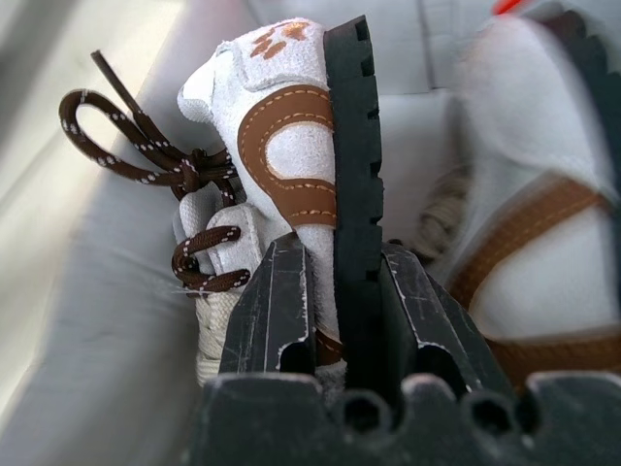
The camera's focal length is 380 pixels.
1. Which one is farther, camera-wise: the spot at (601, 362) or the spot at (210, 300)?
spot at (210, 300)
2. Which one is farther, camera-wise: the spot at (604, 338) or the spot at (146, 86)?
spot at (146, 86)
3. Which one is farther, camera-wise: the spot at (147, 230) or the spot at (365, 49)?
spot at (147, 230)
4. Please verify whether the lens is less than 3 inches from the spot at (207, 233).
no
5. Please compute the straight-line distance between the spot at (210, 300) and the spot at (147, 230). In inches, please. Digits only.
1.3
